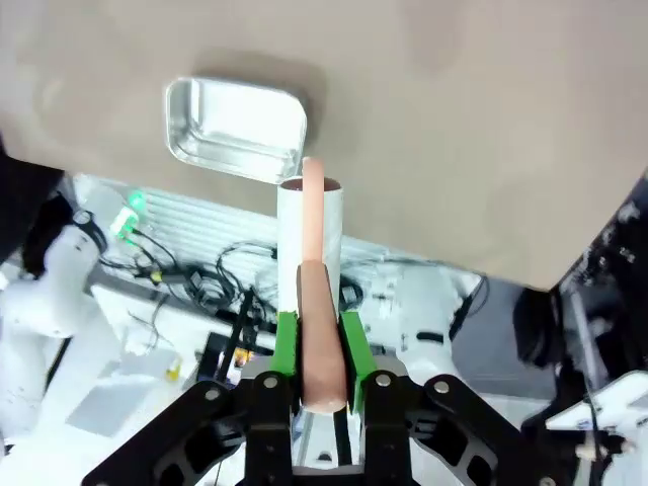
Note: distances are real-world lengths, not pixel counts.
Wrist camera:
From point (128, 297) to point (218, 69) it is 92.7 centimeters.
In camera coordinates, point (218, 69) has a depth of 42.9 centimeters.
Measured in 3D, the distance from point (463, 87) to point (237, 43) is 28.6 centimeters.
From point (429, 353) to point (357, 75) it is 52.6 centimeters.
Looking through the camera, point (463, 87) is about 39.7 centimeters away.
The extra depth of point (429, 353) over point (357, 75) is 27.0 centimeters.
The distance between the camera and point (237, 43) comes out to 40.2 centimeters.
